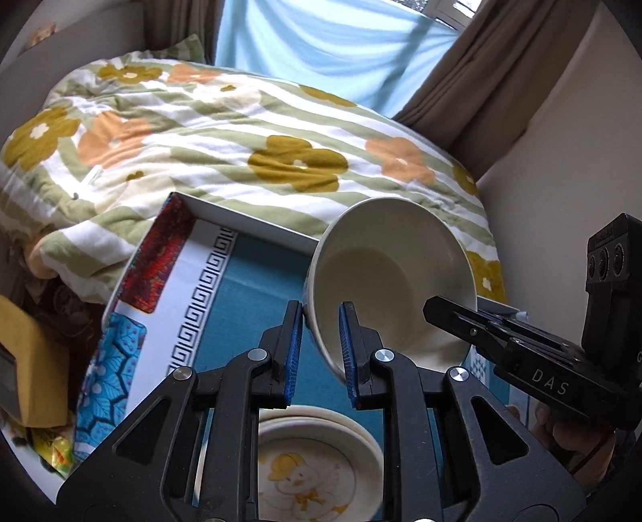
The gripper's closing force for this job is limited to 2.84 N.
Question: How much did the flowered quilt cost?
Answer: Can't tell from the photo

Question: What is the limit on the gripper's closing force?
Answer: The closing force is limited to 2.84 N.

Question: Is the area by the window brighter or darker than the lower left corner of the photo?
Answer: Brighter

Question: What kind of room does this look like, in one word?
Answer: Bedroom

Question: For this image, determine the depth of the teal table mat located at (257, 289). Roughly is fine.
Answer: About 11 inches

